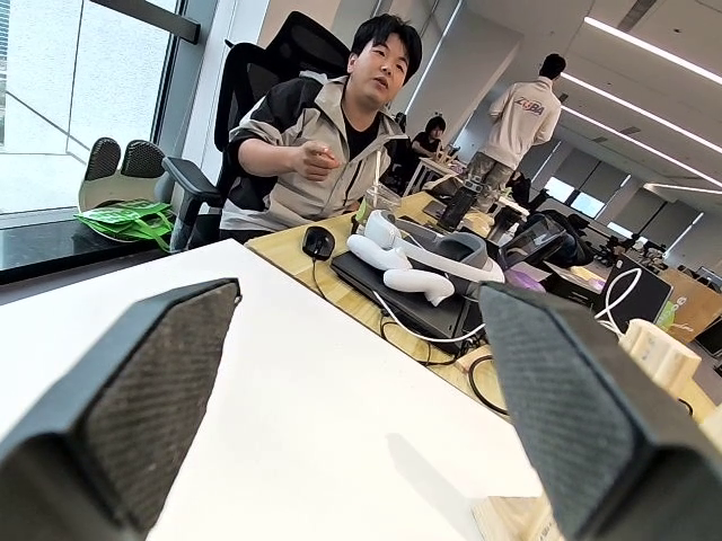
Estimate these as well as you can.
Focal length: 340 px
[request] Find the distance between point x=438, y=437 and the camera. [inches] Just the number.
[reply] 15
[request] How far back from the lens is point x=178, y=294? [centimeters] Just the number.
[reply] 7
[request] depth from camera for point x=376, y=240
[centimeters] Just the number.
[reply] 65
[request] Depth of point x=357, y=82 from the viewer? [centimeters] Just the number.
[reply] 94
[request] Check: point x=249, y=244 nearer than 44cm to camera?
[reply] No.
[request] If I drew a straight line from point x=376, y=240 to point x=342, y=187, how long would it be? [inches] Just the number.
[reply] 18
